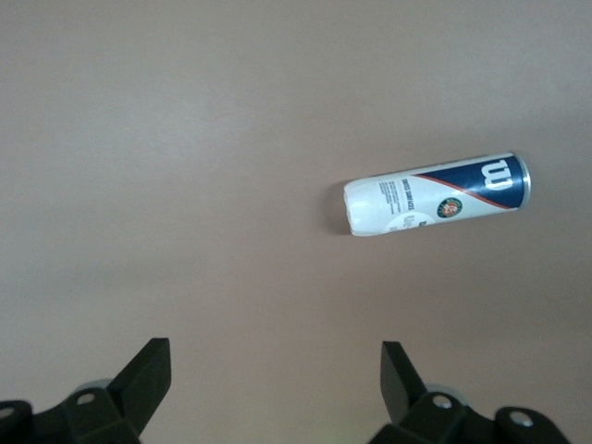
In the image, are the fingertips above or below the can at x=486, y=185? below
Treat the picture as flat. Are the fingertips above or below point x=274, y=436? above
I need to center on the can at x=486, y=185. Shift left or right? right
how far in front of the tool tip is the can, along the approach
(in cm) 26.6
